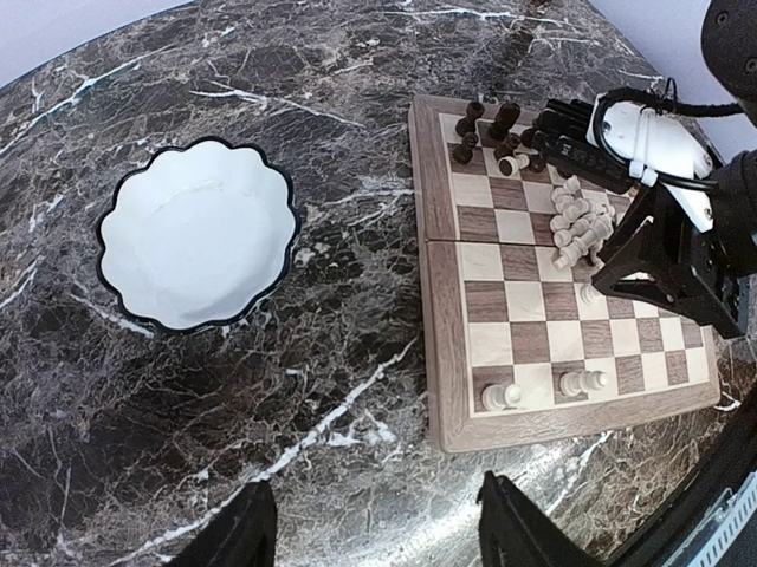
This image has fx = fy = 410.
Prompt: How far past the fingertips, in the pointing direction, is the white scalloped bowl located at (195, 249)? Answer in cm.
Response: 19.6 cm.

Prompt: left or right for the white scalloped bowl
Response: Left.

